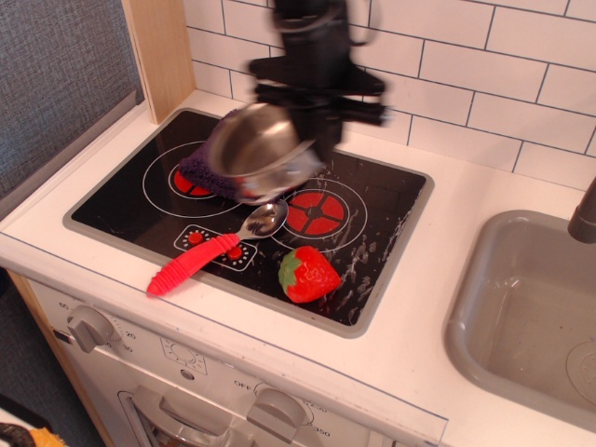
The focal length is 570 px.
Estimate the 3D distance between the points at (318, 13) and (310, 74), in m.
0.042
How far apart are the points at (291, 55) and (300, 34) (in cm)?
2.7
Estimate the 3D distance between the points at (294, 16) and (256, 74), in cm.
6.7
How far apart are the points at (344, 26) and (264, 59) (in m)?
0.063
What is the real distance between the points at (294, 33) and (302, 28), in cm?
0.5
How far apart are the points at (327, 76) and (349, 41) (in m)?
0.036
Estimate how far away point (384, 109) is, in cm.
37.2
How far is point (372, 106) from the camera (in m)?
0.376
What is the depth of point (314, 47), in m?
0.345
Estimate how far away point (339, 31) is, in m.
0.363
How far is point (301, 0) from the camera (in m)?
0.324
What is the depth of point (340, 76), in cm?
37.2
